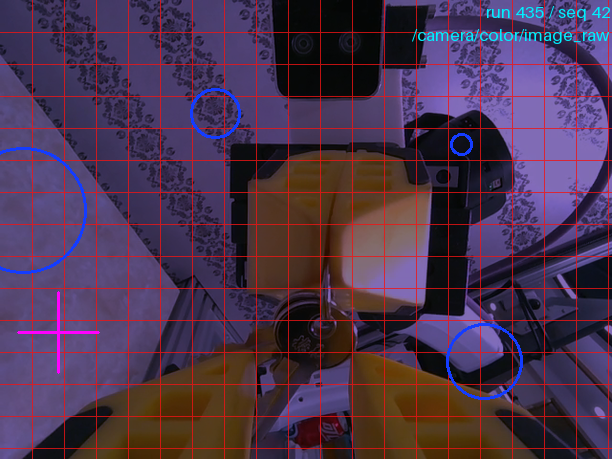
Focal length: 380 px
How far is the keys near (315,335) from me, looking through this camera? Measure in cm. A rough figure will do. 9 cm.
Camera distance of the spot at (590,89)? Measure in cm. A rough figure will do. 62 cm.
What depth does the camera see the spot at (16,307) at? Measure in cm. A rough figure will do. 36 cm.
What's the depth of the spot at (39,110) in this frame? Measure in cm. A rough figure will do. 52 cm.
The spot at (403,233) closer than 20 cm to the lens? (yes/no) Yes.
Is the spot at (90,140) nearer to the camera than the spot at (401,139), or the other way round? The spot at (401,139).
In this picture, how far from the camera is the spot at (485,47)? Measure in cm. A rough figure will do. 58 cm.
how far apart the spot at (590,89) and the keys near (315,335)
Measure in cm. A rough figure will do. 76 cm.
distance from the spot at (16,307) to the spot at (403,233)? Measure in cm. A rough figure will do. 41 cm.
